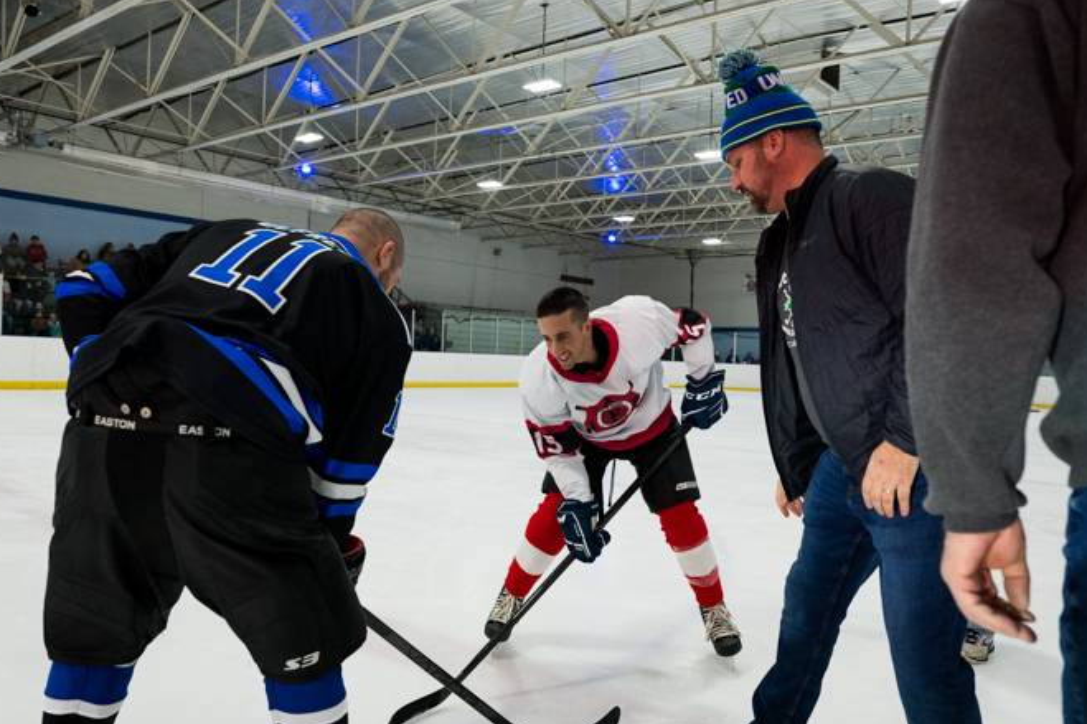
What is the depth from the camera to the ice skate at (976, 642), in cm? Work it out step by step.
Edges: (976, 626), (976, 665)
True span across the line of sight ≈ 9.9 cm
Span in pixels = 665 - 626 = 39 px
Focal length ≈ 860 px
Distance from the camera = focal length * true span / span in pixels = 860 * 9.9 / 39 = 218.3 cm
